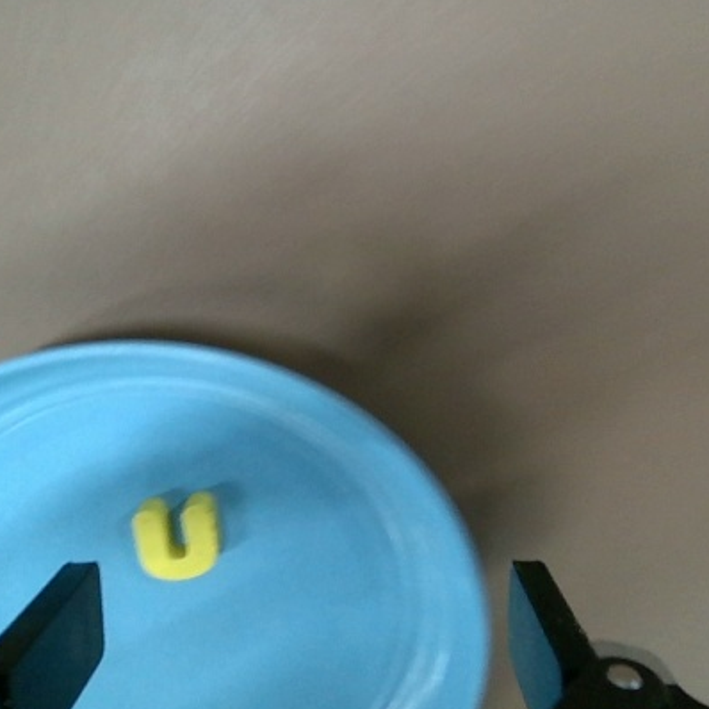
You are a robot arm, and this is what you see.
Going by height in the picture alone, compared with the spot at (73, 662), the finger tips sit higher.
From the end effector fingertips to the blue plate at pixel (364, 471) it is 40 mm.
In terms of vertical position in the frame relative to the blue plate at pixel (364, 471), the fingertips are further down.
